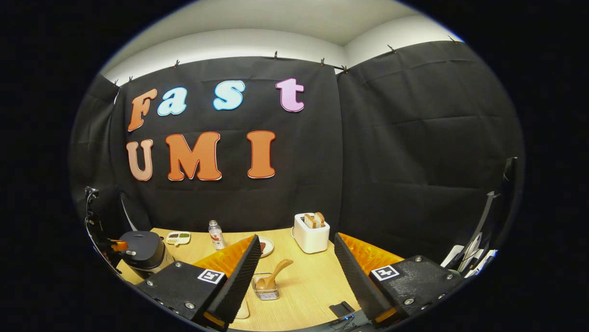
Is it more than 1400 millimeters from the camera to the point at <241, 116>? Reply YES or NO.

NO

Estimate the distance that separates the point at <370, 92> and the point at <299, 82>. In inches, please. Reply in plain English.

The actual distance between the point at <370, 92> and the point at <299, 82> is close to 18.9 inches.

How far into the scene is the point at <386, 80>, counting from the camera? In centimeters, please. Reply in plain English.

The camera is separated from the point at <386, 80> by 66.1 centimeters.

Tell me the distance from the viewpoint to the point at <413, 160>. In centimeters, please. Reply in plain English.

The depth of the point at <413, 160> is 57.9 centimeters.

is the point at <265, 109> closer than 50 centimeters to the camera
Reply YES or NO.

NO

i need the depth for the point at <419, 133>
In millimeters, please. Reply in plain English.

The point at <419, 133> sits 540 millimeters from the camera.

